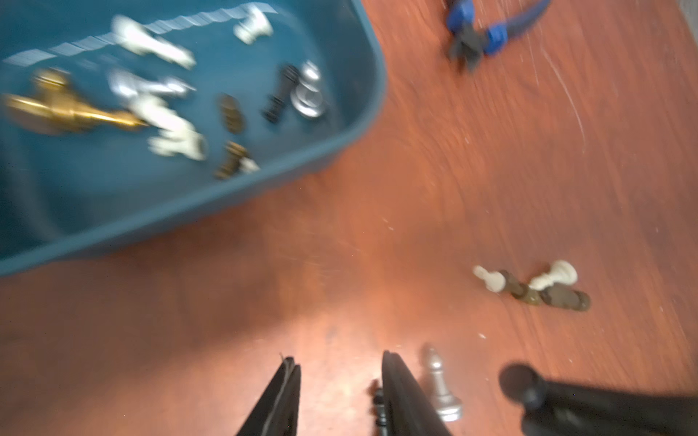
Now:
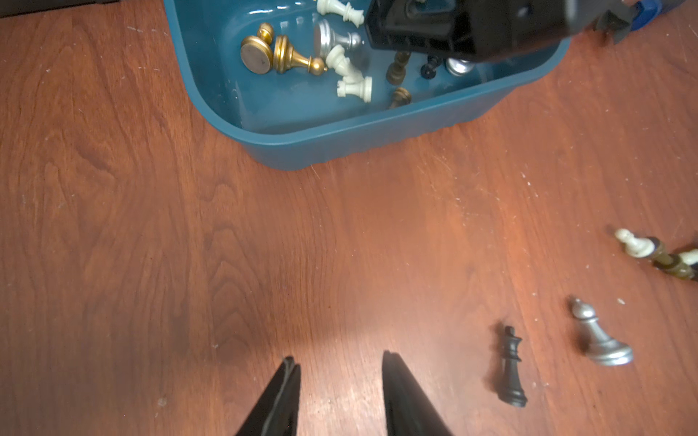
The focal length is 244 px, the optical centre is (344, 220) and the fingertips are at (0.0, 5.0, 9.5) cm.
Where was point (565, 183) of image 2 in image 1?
[427, 222]
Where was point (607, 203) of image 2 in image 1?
[469, 237]
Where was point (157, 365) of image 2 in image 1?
out of view
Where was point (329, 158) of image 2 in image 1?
[155, 234]
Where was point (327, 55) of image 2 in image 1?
[137, 108]
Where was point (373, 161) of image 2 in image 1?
[212, 227]
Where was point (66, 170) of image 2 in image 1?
out of view
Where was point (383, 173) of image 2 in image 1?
[225, 239]
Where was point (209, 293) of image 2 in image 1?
out of view
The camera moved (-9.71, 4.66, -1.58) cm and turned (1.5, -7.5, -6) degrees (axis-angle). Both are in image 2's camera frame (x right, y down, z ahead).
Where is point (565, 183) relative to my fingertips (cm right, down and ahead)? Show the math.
Same point in image 1: (427, 222)
Lens distortion: small
Without the rotation = (427, 222) rotated by (-1.5, 7.5, 6) degrees = (464, 240)
Shift in x = 464 - 565 = -101 px
Pixels from centre = 464 - 344 = 120 px
Depth = (focal length * move right - pixels from centre * move ahead) / shift = (244 * (-9.71) - 120 * (-1.58)) / (-101) = (-2369.24 - (-189.6)) / (-101) = -2179.64 / (-101) = 21.6 cm
Right of the camera ~ 19.5 cm
Down from the camera ~ -3.1 cm
From the fingertips = (right, down, depth) - fingertips = (19.5, -3.1, 21.6) - (0.0, 5.0, 9.5) = (19.5, -8.1, 12.1) cm
Between the fingers? no
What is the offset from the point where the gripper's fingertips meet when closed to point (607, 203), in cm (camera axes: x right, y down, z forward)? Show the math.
Same point in image 1: (469, 237)
Lens distortion: small
Without the rotation = (469, 237) rotated by (-1.5, 7.5, 6) degrees = (510, 261)
Shift in x = 510 - 607 = -97 px
Pixels from centre = 510 - 344 = 166 px
Depth = (focal length * move right - pixels from centre * move ahead) / shift = (244 * (-9.71) - 166 * (-1.58)) / (-97) = (-2369.24 - (-262.28)) / (-97) = -2106.96 / (-97) = 21.7 cm
Right of the camera ~ 23.5 cm
Down from the camera ~ -1.4 cm
From the fingertips = (right, down, depth) - fingertips = (23.5, -1.4, 21.7) - (0.0, 5.0, 9.5) = (23.5, -6.4, 12.2) cm
Between the fingers? no
